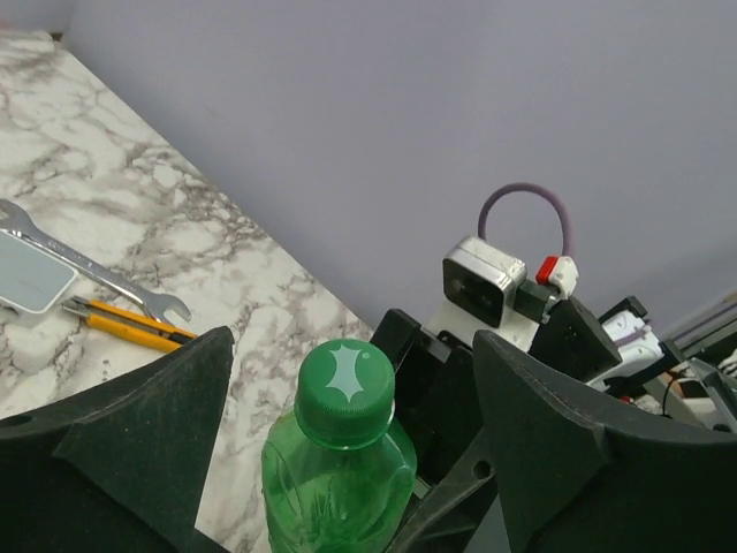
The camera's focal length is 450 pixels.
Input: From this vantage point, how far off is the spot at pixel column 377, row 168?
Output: 71.2 centimeters
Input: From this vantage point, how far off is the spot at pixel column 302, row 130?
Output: 71.2 centimeters
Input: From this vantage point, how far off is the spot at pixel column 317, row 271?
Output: 81.1 centimeters
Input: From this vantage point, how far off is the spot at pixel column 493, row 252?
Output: 24.0 centimeters
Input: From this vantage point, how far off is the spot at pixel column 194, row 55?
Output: 69.9 centimeters
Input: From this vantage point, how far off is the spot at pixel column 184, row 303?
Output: 54.1 centimeters
